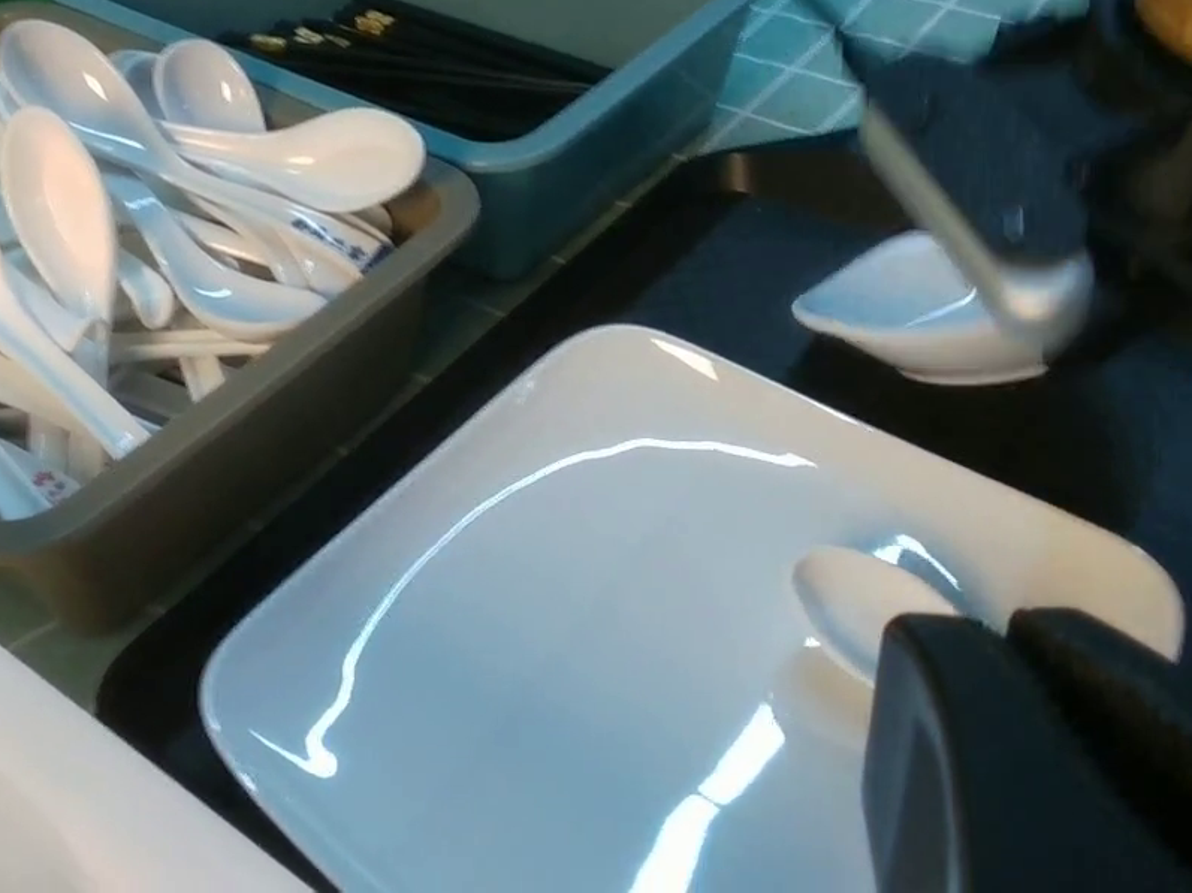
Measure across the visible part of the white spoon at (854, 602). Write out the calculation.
Actual size ≈ 3.6 cm
Opposite edges: (815, 630), (902, 570)
Apparent size = √((902 - 815)² + (630 - 570)²) = 106 px
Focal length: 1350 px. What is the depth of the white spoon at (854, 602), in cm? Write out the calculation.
Depth = focal length × actual size / apparent size = 1350 × 3.6 / 106 = 45.8 cm
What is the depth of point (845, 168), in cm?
59.0
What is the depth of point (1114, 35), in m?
0.369
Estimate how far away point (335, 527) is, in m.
0.485
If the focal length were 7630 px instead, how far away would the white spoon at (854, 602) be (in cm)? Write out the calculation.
Depth = focal length × actual size / apparent size = 7630 × 3.6 / 106 = 259.1 cm
